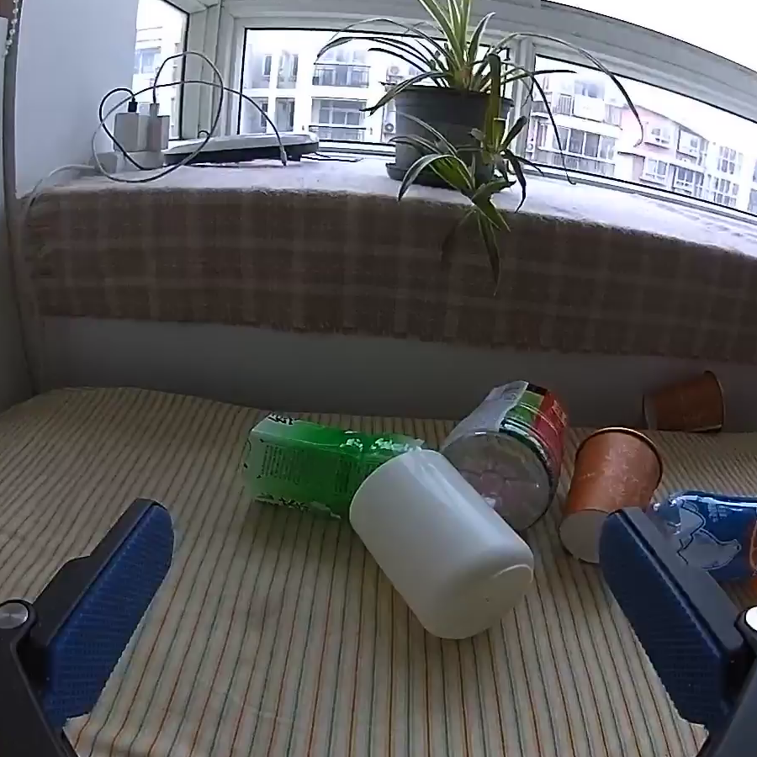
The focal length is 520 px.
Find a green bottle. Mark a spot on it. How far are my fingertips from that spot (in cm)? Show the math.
Where the fingertips would meet: at (379, 499), depth ≈ 13.1 cm
Green bottle: at (308, 462), depth ≈ 32.7 cm
Forward = object depth - fingertip depth = 32.7 - 13.1 = 19.6 cm
Right of the fingertips ≈ -4.6 cm
Down from the fingertips ≈ 2.8 cm
Straight-line distance = √(forward² + right² + down²) = √(19.6² + (-4.6)² + 2.8²) = 20.3 cm
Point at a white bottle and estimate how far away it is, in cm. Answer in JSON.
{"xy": [440, 543], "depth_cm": 25.1}
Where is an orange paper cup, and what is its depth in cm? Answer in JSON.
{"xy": [608, 489], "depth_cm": 31.1}
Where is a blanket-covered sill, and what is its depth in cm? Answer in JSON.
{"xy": [421, 267], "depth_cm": 46.5}
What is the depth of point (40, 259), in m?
0.446
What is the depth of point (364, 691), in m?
0.227
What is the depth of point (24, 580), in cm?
24.4
